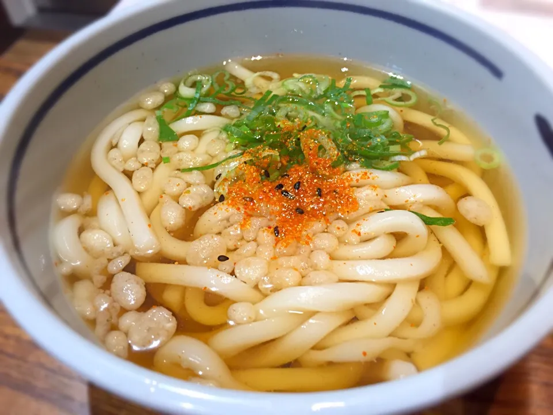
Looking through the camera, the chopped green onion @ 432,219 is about 21 centimeters away.
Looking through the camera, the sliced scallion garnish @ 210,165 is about 22 centimeters away.
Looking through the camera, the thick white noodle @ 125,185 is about 22 centimeters away.
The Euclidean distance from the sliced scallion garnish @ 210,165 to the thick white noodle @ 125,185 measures 3 centimeters.
